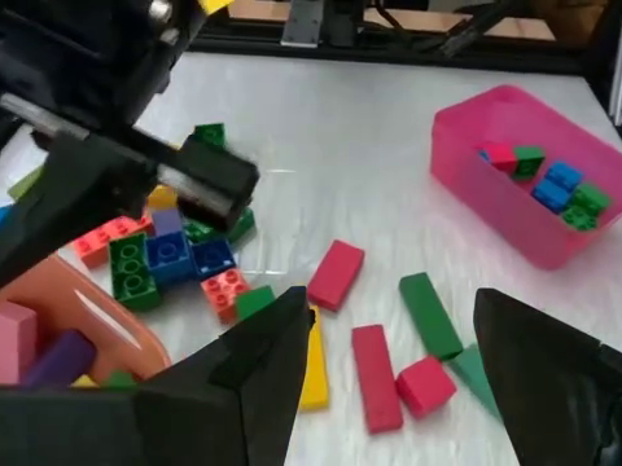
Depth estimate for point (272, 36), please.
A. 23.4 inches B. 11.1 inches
A
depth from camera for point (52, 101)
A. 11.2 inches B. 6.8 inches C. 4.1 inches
B
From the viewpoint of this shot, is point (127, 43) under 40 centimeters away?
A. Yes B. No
A
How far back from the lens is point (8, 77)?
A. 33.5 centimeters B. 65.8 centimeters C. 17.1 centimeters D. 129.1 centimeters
C
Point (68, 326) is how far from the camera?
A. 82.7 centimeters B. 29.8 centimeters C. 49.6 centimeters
B
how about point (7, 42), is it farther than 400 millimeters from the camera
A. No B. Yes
A
